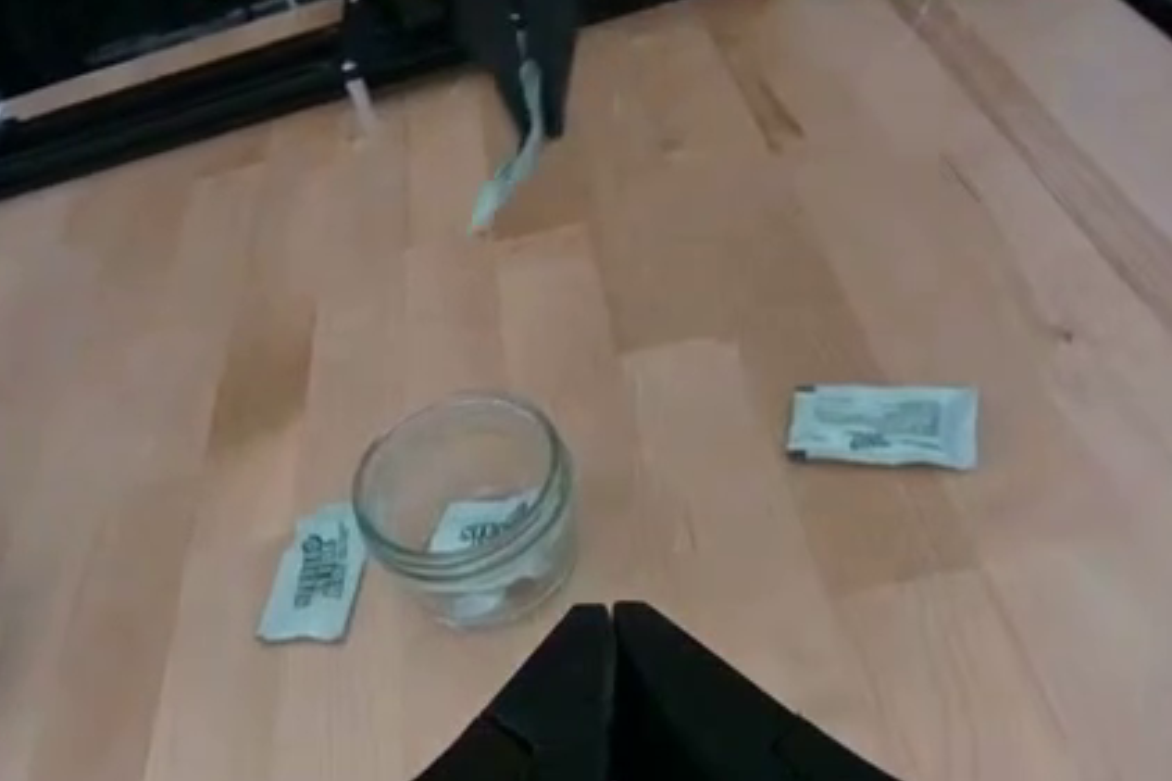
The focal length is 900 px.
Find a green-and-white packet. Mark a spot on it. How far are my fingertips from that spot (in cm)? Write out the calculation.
Where the fingertips would meet: at (586, 648), depth ≈ 11.0 cm
Green-and-white packet: at (892, 426), depth ≈ 31.5 cm
Forward = object depth - fingertip depth = 31.5 - 11.0 = 20.5 cm
Right of the fingertips ≈ 12.7 cm
Down from the fingertips ≈ -4.2 cm
Total distance = sqrt(forward^2 + right^2 + down^2) = sqrt(20.5^2 + 12.7^2 + (-4.2)^2) = 24.5 cm
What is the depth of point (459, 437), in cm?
31.8
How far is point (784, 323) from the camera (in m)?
0.36
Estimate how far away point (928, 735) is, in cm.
25.0
